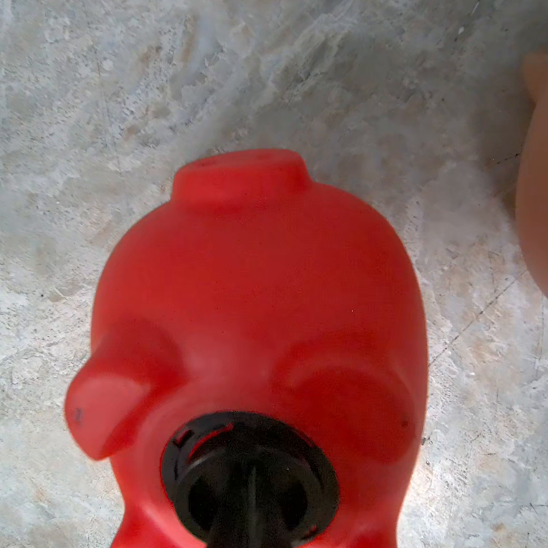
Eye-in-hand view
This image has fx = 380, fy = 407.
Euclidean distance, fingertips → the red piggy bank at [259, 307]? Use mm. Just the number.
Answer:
45
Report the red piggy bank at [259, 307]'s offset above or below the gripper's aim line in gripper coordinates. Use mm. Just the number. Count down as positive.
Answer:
-44
